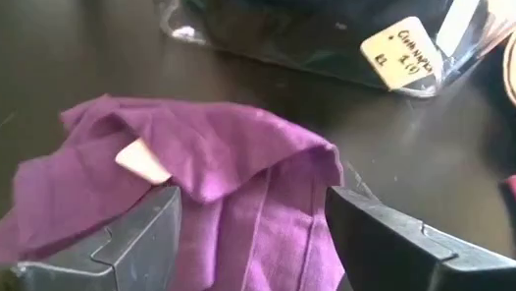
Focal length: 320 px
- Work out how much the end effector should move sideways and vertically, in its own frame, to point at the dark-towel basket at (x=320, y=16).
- right: 48 mm, up: 61 mm
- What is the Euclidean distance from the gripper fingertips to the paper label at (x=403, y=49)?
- 156 mm
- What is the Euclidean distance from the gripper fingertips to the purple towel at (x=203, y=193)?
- 27 mm
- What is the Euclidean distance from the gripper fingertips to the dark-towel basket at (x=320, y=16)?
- 143 mm
